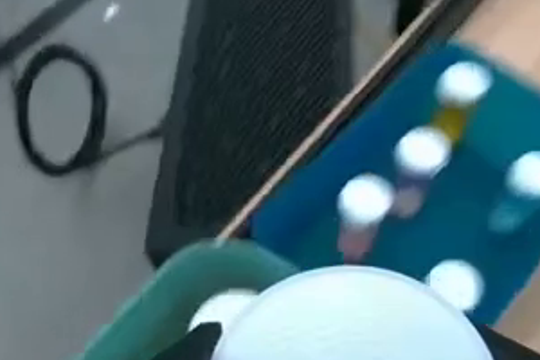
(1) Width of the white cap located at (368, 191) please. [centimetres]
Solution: 2.8 cm
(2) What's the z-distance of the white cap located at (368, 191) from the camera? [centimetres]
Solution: 30.8 cm
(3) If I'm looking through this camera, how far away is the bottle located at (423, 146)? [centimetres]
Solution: 32.1 cm
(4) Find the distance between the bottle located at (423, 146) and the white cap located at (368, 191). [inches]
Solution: 1.7 in
